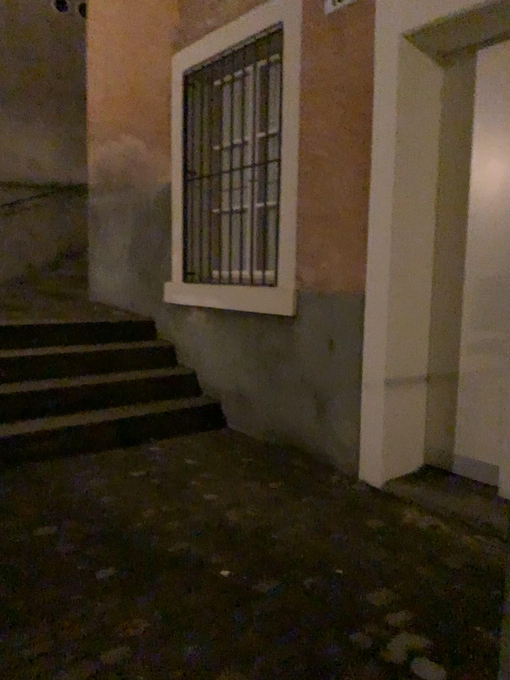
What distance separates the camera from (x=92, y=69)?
15.0ft

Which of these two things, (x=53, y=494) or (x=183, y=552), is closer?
(x=183, y=552)

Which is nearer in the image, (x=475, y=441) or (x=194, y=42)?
(x=475, y=441)

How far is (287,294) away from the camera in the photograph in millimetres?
3137

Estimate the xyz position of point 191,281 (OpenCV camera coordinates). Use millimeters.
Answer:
(-451, -367, 4094)

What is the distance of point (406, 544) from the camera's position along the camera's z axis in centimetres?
213

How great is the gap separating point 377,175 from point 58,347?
234 cm

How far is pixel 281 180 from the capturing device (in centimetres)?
312

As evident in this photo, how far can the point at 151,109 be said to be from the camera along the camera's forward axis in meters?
4.50

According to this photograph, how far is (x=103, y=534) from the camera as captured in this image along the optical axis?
7.04ft

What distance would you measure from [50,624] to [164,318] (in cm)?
279

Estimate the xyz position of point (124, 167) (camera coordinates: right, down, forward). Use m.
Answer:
(-1.03, -1.32, 4.55)

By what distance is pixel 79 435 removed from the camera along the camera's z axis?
124 inches

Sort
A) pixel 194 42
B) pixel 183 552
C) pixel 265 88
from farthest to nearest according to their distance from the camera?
pixel 194 42 > pixel 265 88 > pixel 183 552

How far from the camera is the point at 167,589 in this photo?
1.78 m

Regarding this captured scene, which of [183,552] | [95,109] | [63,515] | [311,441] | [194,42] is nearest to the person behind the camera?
[183,552]

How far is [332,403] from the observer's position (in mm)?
2904

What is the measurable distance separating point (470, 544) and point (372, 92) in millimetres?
1952

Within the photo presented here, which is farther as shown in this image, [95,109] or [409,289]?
[95,109]

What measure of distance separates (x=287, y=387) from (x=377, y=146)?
1.37 metres

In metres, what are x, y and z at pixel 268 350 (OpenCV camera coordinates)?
(0.08, 0.11, 3.31)

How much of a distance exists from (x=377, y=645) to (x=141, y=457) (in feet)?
5.85

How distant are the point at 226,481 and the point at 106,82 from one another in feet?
11.2
